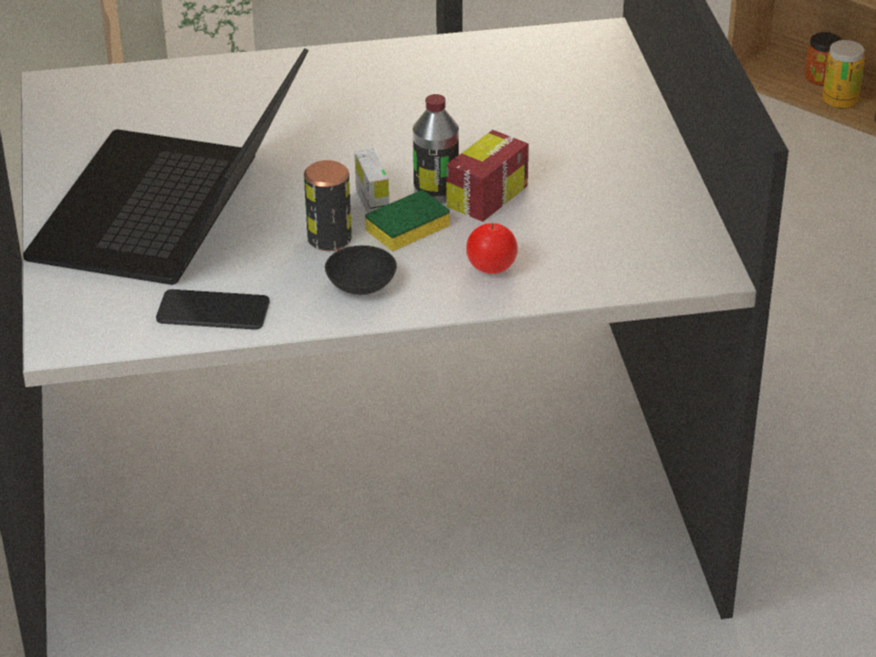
d(the box at (487, 175), the spot at pixel (598, 606))	0.78 metres
the can at (328, 205) camera distance	2.91 metres
the laptop at (148, 202) ↔ the can at (328, 205) distance	0.31 metres
the spot at pixel (82, 109) → the sponge at (407, 220) length	0.64 metres
Distance (the spot at pixel (123, 223), the spot at pixel (231, 131))	0.30 metres
depth at the sponge at (407, 220)	2.97 metres
the laptop at (148, 202) depth	3.04 metres
